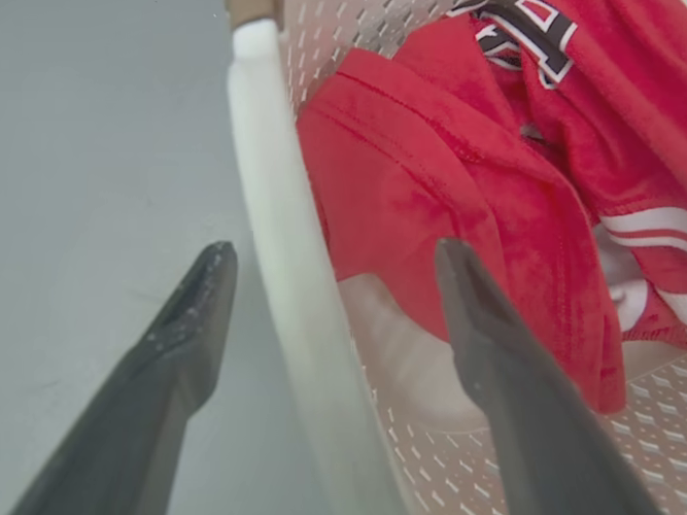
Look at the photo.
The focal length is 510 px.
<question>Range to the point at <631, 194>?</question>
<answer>19.3 cm</answer>
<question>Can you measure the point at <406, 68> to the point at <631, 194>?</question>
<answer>10.1 cm</answer>
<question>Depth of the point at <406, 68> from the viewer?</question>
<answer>18.5 cm</answer>
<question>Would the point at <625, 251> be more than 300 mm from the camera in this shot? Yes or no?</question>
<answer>No</answer>
